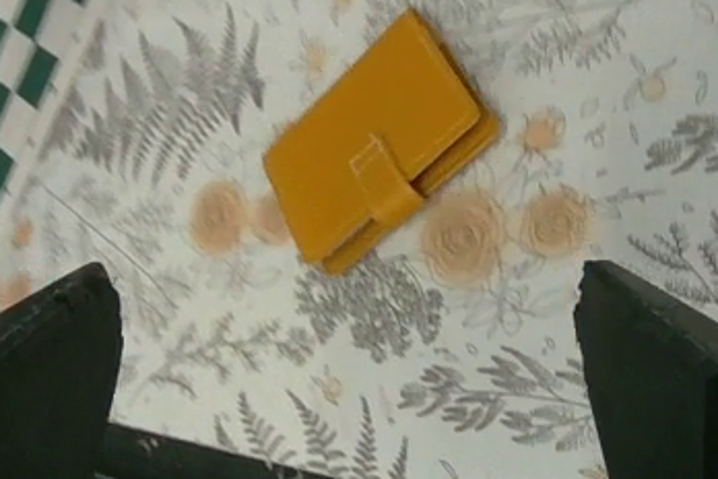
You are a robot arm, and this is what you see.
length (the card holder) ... 10.7 cm
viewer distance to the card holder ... 38.8 cm
